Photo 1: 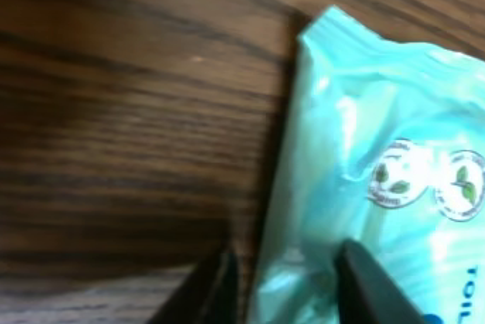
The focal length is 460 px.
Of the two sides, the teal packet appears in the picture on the right.
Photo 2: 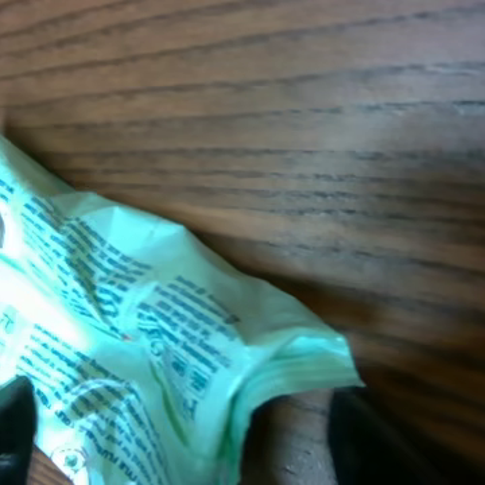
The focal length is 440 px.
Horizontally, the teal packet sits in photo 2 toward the left.
